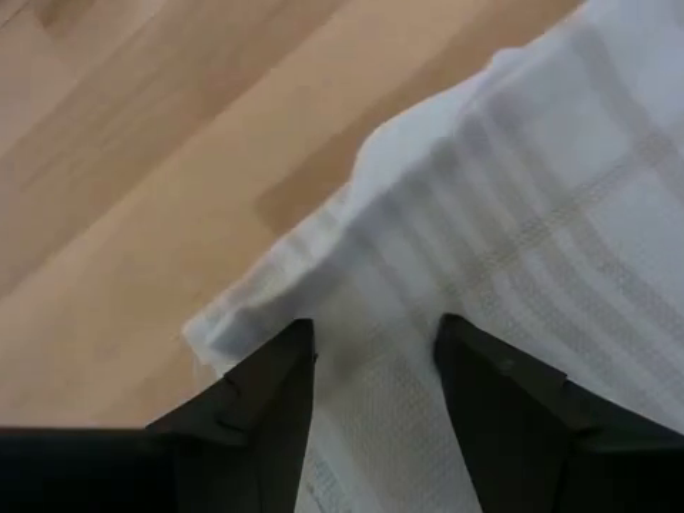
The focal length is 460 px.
I'd like the distance from the camera to pixel column 213, row 258. Use centimeters. Answer: It's 12 cm away.
I'd like the distance from the camera to pixel column 200, row 123. Use centimeters. Answer: Estimated at 13 cm.
How far away from the viewer does pixel column 676, row 422 sit in centimeters? Answer: Maybe 10 cm.
